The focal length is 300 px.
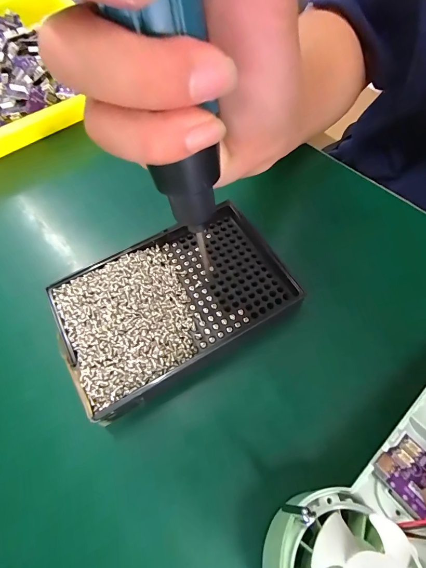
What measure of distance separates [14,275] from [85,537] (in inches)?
16.00

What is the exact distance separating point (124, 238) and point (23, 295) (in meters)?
0.284

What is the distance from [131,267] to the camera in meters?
0.193

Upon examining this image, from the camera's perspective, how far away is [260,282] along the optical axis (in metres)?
0.196

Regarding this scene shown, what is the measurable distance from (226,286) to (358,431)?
0.359ft

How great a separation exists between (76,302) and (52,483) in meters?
0.397

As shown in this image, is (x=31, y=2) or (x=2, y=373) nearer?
(x=31, y=2)

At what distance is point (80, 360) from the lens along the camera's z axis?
0.166m

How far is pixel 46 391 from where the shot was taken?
51.2 centimetres

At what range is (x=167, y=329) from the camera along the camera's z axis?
0.175m

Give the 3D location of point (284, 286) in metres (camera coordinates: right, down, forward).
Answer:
(0.046, 0.002, 0.193)

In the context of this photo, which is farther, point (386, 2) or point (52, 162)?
point (52, 162)

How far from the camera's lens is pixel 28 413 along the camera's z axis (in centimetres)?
48.0

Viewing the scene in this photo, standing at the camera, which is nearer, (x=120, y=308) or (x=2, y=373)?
(x=120, y=308)

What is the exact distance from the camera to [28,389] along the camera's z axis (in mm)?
500

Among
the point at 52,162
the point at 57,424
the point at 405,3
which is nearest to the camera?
the point at 405,3

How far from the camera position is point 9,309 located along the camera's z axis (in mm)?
514

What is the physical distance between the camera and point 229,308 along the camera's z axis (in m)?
0.188

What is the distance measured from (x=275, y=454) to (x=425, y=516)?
2.70 inches

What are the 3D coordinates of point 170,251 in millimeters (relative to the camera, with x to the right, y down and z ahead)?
(-30, -23, 208)

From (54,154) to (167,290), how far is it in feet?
0.697

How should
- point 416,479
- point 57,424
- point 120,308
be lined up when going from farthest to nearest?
point 57,424
point 120,308
point 416,479

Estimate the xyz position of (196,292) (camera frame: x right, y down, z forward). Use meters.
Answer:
(-0.011, 0.005, 0.193)
